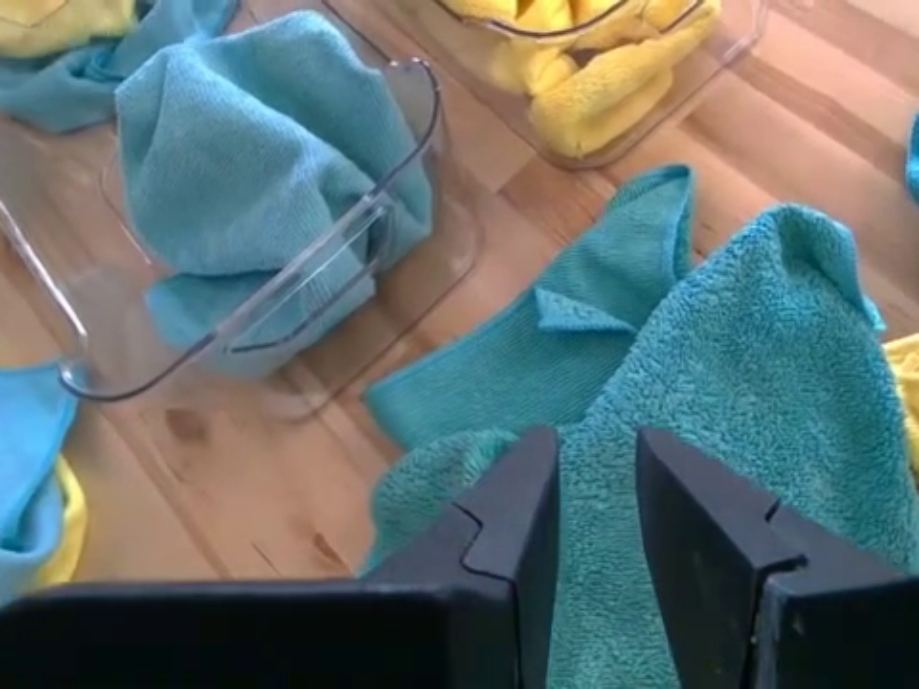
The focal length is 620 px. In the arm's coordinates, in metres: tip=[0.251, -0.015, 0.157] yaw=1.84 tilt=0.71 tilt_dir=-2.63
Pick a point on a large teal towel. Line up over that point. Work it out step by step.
Large teal towel: pixel (747, 400)
Spot straight below the gripper: (650, 514)
Offset right in the image ≈ 0.042 m
Offset up in the image ≈ 0.043 m
Image right, in the arm's axes = (cos(yaw), sin(yaw)) = (cos(1.84), sin(1.84)) = (-0.266, 0.964)
Image up, in the arm's axes = (-sin(yaw), cos(yaw)) = (-0.964, -0.266)
Move = offset right × image right + offset up × image up = 0.042 × (-0.266, 0.964) + 0.043 × (-0.964, -0.266) = (-0.053, 0.029) m
Goal = tip + move = (0.251, -0.015) + (-0.053, 0.029) = (0.198, 0.014) m
Distance to move = √((-0.053)² + 0.029²) = 0.060 m
Lined up before moving (within 0.02 m)? 0.060 ≥ 0.02, so no
